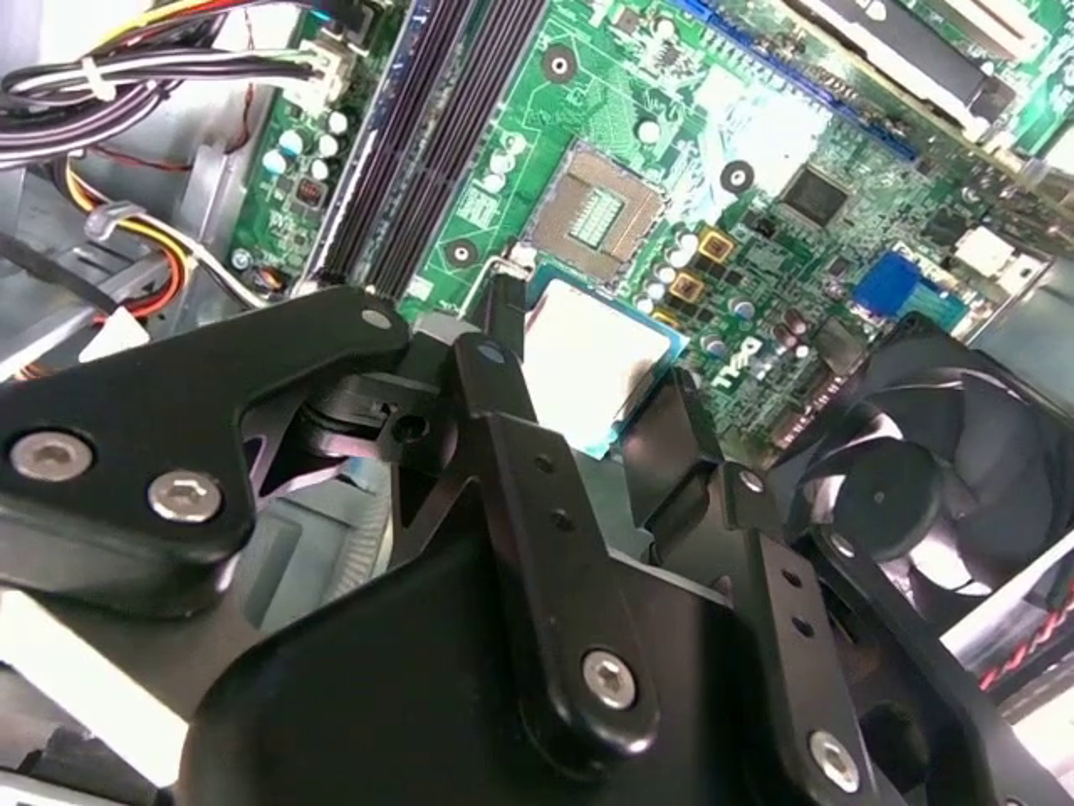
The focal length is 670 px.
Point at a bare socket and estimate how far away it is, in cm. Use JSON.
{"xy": [603, 205], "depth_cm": 24.4}
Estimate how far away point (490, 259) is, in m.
0.251
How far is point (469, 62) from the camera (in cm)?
22.0
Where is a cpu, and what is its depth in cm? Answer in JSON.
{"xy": [593, 356], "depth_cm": 14.9}
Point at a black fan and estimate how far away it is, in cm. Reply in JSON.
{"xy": [915, 487], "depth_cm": 18.1}
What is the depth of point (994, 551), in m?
0.158
